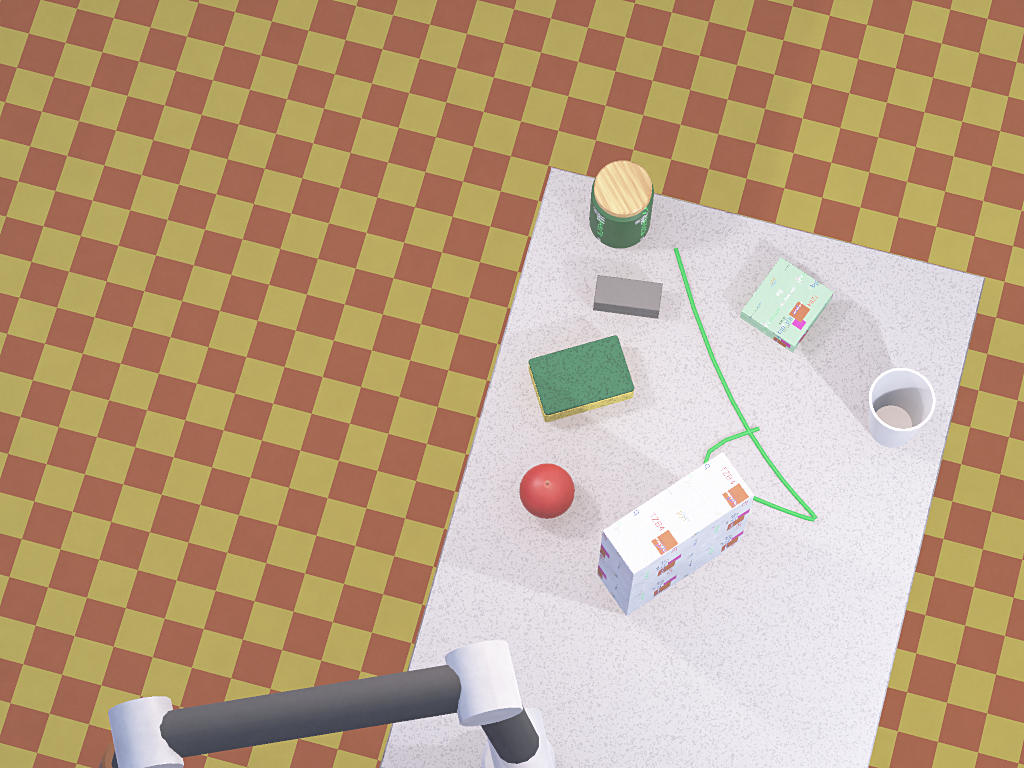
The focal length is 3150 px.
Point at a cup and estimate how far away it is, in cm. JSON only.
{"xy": [899, 406], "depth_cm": 380.1}
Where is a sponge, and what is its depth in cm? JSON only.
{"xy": [581, 378], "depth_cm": 377.9}
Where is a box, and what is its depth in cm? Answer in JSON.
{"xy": [786, 304], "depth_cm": 381.8}
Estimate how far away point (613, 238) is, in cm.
383.0
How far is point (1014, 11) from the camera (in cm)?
470.0
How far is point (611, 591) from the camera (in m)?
3.72
